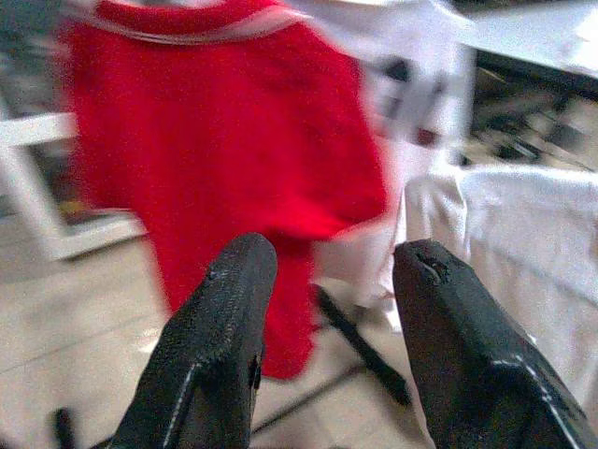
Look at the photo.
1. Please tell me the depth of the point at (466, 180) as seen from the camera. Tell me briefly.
The point at (466, 180) sits 11.6 inches from the camera.
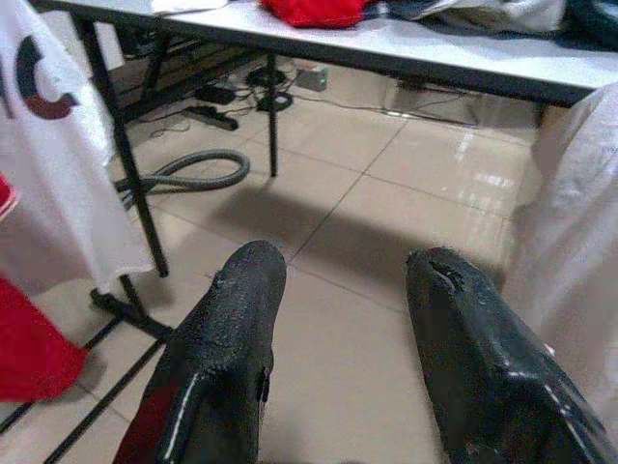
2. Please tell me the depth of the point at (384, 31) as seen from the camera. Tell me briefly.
The point at (384, 31) sits 18.9 inches from the camera.
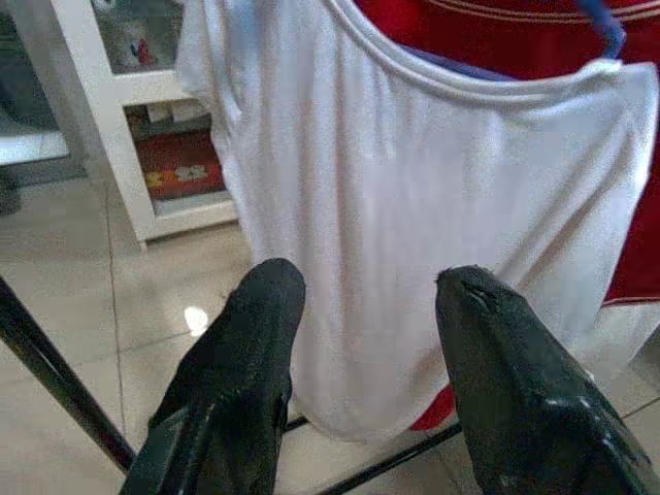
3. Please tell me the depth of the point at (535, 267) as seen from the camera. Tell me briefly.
The point at (535, 267) sits 12.4 inches from the camera.
